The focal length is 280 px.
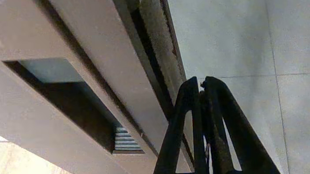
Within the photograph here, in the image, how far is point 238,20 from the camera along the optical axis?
1.45 meters

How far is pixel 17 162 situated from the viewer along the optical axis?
1.33 m

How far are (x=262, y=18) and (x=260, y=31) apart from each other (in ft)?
0.30

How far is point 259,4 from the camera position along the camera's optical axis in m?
1.47

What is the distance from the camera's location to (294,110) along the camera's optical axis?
1.17m

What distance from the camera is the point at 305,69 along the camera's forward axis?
1.24 m

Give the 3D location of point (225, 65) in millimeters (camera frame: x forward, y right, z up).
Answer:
(1340, 339, 100)

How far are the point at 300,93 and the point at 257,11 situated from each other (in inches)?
19.51

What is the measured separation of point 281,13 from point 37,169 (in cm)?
139.3

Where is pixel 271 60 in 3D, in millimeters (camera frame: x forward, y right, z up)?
(1306, 552, 127)

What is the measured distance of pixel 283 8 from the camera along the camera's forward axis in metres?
1.42

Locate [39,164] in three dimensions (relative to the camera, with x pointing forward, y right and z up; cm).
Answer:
(129.6, -51.2, -34.9)

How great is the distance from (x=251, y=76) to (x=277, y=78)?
11.4cm

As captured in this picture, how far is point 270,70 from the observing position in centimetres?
128.2

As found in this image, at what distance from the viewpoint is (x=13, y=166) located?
1.33 m

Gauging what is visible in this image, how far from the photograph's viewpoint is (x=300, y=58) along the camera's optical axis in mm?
1273
